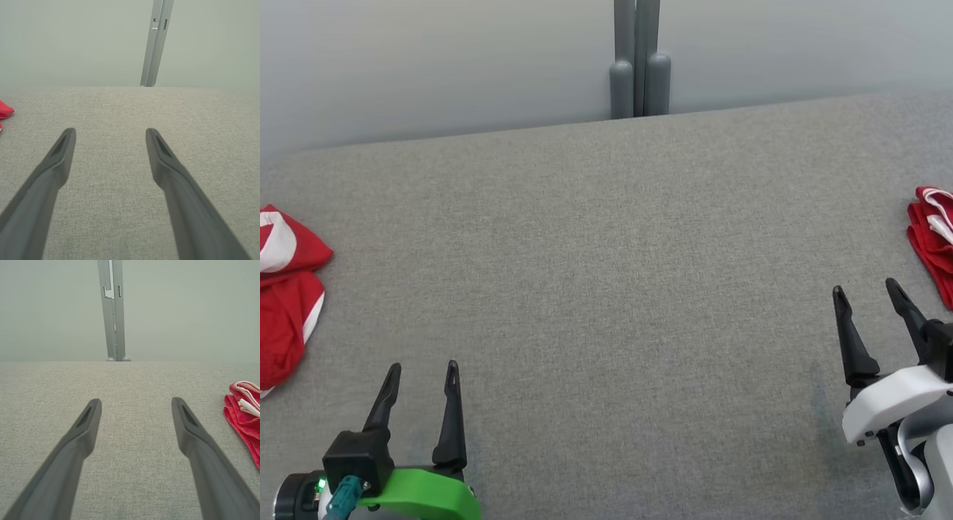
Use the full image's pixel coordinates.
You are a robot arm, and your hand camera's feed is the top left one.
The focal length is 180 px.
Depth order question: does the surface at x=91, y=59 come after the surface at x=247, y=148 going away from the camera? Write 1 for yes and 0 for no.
1
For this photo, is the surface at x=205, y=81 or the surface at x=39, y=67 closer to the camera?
The surface at x=39, y=67, by the look of it.
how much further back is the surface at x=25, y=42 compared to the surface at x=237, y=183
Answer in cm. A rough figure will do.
Around 33 cm, I think.
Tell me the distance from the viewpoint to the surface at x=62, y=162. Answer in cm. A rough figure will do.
Somewhere near 8 cm.
